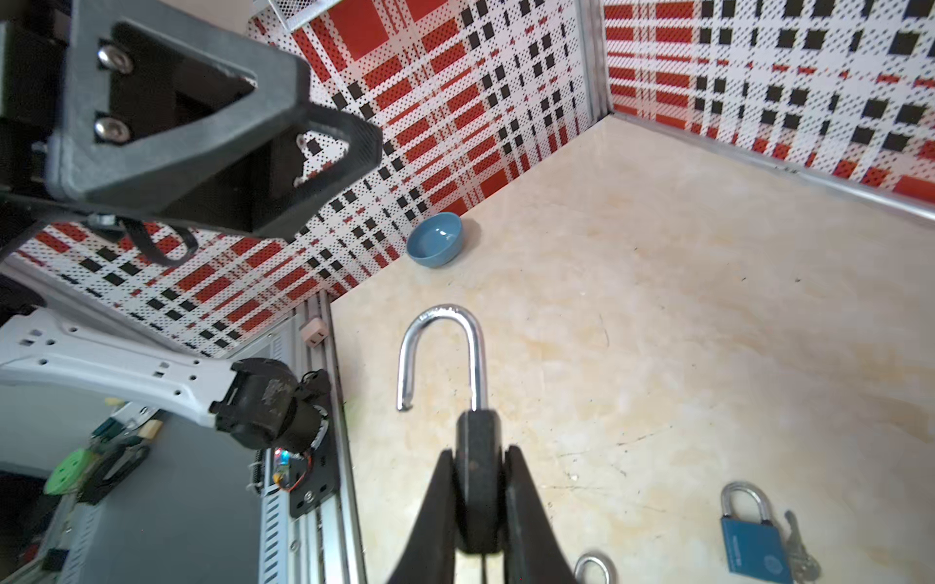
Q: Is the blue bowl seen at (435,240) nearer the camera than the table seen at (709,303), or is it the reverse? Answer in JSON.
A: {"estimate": "table"}
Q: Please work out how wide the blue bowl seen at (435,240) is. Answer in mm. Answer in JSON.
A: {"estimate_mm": 117}
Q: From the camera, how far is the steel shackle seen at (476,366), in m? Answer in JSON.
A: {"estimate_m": 0.092}
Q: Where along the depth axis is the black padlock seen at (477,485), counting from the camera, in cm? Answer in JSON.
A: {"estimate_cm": 7.6}
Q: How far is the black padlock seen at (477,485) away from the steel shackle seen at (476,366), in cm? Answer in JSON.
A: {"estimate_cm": 2.7}
